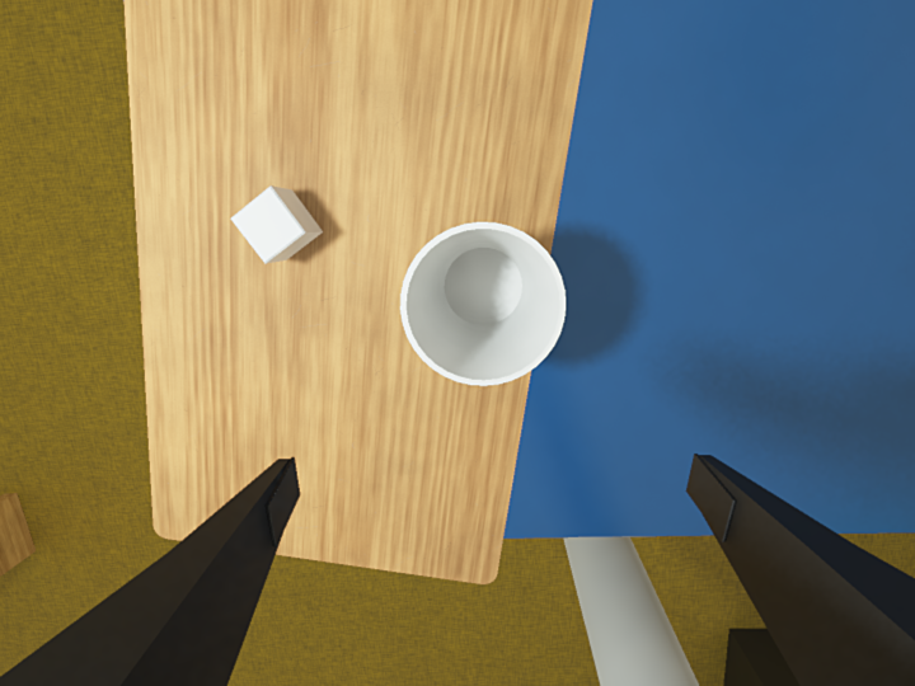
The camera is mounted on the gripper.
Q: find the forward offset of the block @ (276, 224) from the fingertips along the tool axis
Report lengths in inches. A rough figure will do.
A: 8 inches along the approach axis.
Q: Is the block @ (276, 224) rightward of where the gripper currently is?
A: No
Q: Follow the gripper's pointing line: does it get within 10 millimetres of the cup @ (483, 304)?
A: No
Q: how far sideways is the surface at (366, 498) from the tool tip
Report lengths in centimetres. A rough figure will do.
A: Approximately 8 centimetres left.
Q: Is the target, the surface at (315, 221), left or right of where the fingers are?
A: My answer: left.
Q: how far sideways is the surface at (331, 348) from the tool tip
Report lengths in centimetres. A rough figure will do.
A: About 10 centimetres left.
